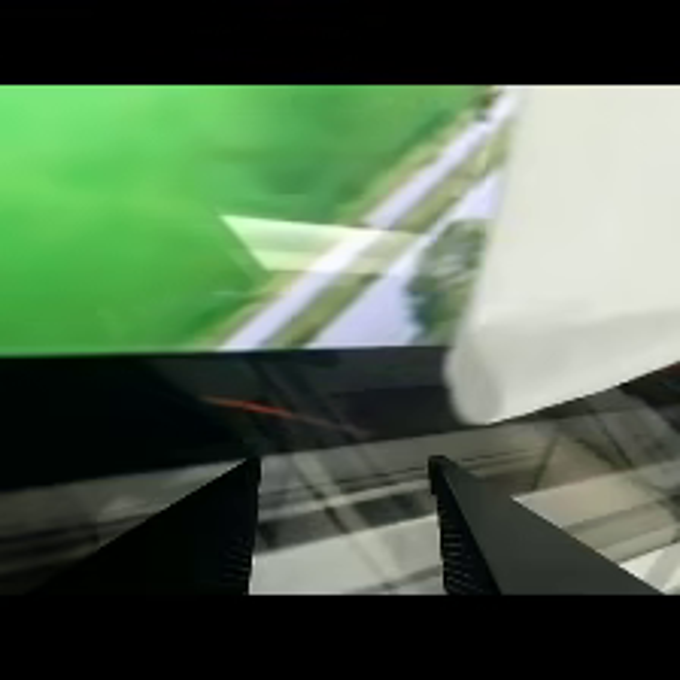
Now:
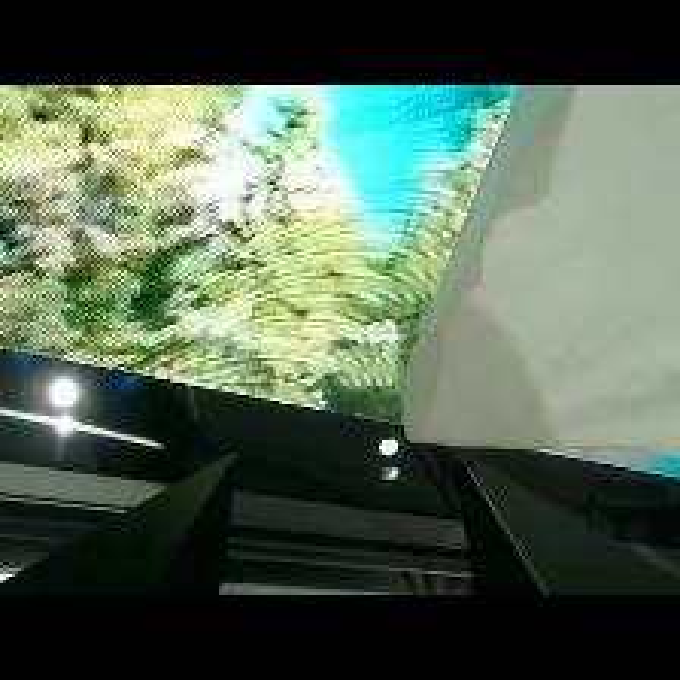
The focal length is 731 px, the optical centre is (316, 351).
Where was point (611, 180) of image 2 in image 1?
out of view
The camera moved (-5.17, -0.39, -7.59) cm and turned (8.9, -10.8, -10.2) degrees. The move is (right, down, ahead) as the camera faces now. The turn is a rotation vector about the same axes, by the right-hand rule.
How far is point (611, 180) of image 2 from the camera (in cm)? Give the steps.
Same point in image 1: out of view, so can't triangulate
Depth by eye ≈ 20.4 cm
